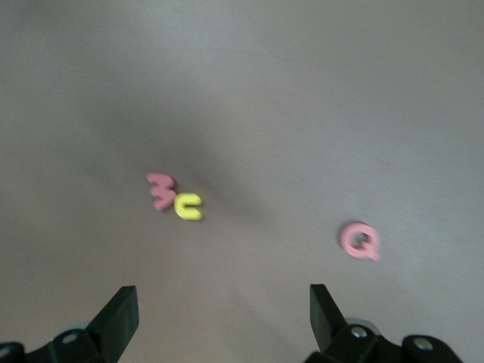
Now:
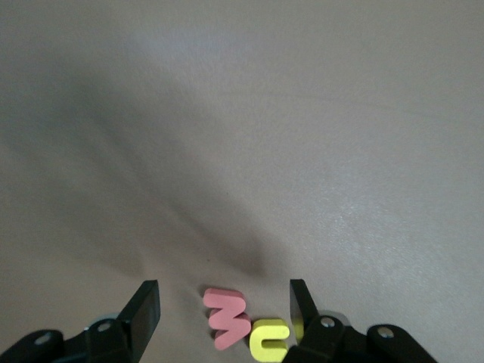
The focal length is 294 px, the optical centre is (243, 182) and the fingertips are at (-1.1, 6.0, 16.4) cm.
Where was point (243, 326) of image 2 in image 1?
[172, 195]
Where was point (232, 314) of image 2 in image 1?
[165, 188]
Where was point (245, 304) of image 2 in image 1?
[173, 182]
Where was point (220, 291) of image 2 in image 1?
[158, 173]
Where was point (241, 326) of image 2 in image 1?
[171, 195]
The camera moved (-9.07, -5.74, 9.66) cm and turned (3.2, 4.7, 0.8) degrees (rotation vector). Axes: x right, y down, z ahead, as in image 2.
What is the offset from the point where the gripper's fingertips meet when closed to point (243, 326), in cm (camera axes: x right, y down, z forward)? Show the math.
In image 1: (172, 195)
Lens distortion: small
Without the rotation = (172, 195) rotated by (-3.2, -4.7, -0.8) degrees = (146, 213)
Parallax in y = 213 - 326 = -113 px
Pixels from centre = 213 - 182 = 31 px
Depth = (focal length * move down - pixels from centre * move ahead) / parallax = (294 * (-5.74) - 31 * 9.66) / (-113) = (-1687.56 - 299.46) / (-113) = -1987.02 / (-113) = 17.6 cm
Right of the camera = (x - centre x) * depth / focal length = (243 - 243) * 17.6 / 294 = 0.0 cm
Down from the camera = (y - centre y) * depth / focal length = (326 - 182) * 17.6 / 294 = 8.6 cm
Offset = (right, down, depth) - fingertips = (0.0, 8.6, 17.6) - (-1.1, 6.0, 16.4) = (1.1, 2.6, 1.2) cm
Between the fingers? no
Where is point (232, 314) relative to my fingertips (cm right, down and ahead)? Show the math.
In image 1: (165, 188)
Lens distortion: small
Without the rotation = (165, 188) rotated by (-3.2, -4.7, -0.8) degrees = (138, 206)
Parallax in y = 206 - 314 = -108 px
Pixels from centre = 206 - 182 = 24 px
Depth = (focal length * move down - pixels from centre * move ahead) / parallax = (294 * (-5.74) - 24 * 9.66) / (-108) = (-1687.56 - 231.84) / (-108) = -1919.4 / (-108) = 17.8 cm
Right of the camera = (x - centre x) * depth / focal length = (232 - 243) * 17.8 / 294 = -0.7 cm
Down from the camera = (y - centre y) * depth / focal length = (314 - 182) * 17.8 / 294 = 8.0 cm
Offset = (right, down, depth) - fingertips = (-0.7, 8.0, 17.8) - (-1.1, 6.0, 16.4) = (0.4, 2.0, 1.4) cm
Between the fingers? no
